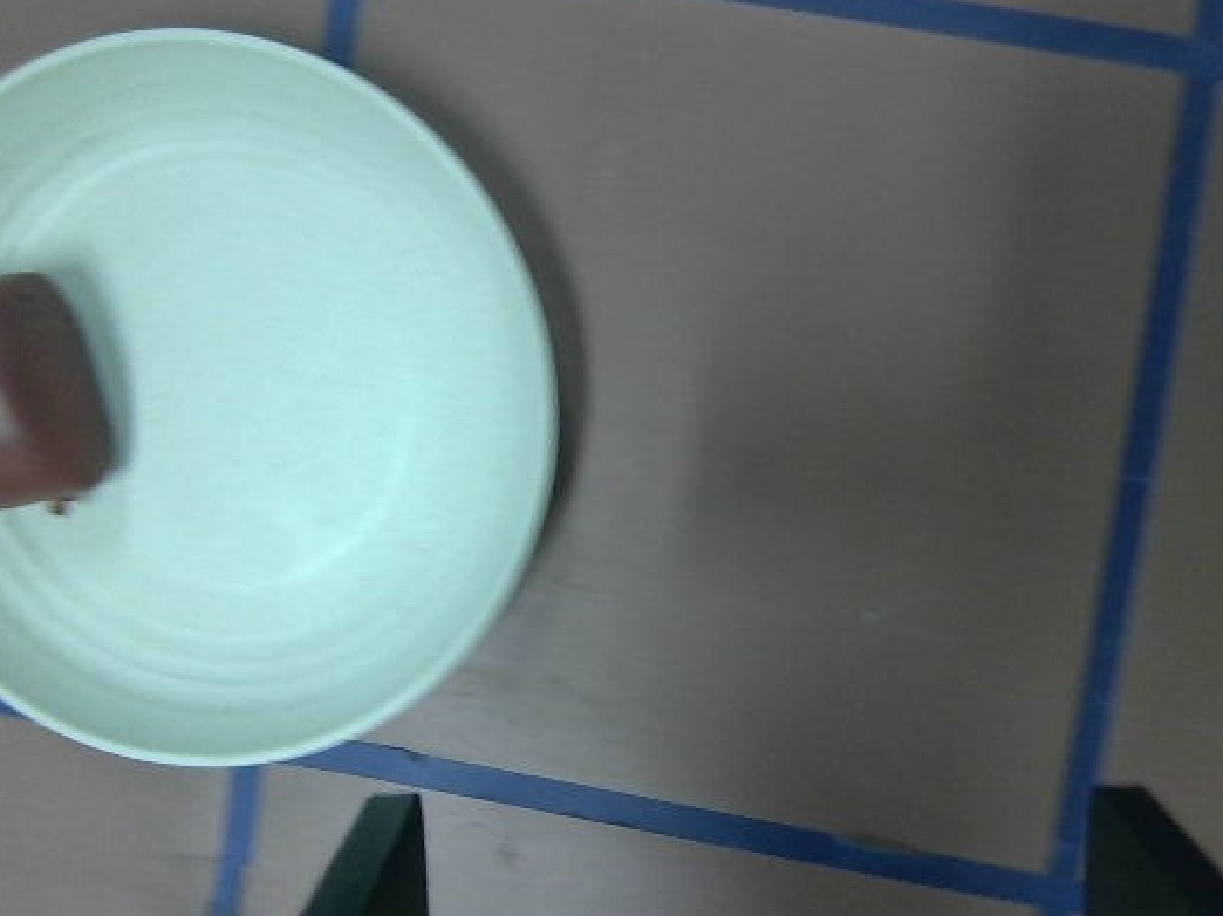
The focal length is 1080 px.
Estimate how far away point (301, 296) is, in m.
0.31
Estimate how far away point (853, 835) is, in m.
0.32
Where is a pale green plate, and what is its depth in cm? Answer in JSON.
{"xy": [296, 286], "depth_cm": 31.1}
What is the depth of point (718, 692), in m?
0.32
